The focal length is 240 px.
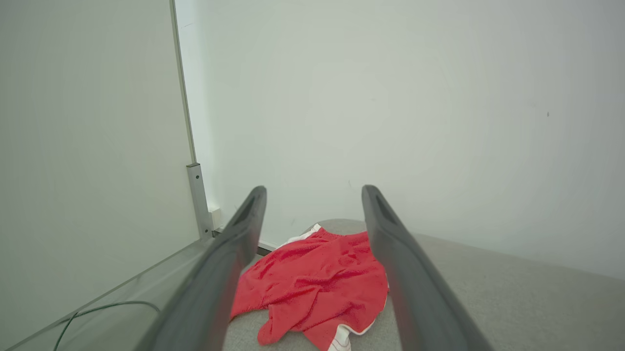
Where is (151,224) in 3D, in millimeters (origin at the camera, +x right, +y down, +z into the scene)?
(-531, 128, 746)

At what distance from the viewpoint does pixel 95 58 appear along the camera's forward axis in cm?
56.1

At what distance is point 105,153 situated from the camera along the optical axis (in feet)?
2.007

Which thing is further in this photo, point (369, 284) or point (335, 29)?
point (335, 29)

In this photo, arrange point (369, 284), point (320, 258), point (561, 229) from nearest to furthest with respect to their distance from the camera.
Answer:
point (369, 284) → point (320, 258) → point (561, 229)

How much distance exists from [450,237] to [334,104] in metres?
0.463

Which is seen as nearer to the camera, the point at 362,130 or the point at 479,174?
the point at 479,174

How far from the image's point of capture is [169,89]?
0.745 metres

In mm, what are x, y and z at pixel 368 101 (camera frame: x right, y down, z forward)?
(138, -217, 608)

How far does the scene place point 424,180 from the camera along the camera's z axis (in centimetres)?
59.5

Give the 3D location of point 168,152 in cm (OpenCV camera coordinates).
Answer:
(-48.9, -10.9, 76.8)

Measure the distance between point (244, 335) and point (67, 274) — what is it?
61.9 centimetres

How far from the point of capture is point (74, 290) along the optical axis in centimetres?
57.8

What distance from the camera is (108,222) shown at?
25.10 inches

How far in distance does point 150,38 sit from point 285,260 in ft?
2.509

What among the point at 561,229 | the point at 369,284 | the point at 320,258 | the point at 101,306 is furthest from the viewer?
the point at 101,306

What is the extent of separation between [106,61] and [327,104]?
596mm

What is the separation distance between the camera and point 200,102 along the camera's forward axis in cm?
87.4

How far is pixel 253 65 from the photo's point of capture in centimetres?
73.4

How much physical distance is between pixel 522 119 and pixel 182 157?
95.9 centimetres

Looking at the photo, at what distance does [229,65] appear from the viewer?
0.773m

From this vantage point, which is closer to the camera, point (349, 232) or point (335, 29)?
point (349, 232)

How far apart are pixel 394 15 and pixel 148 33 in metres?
0.691
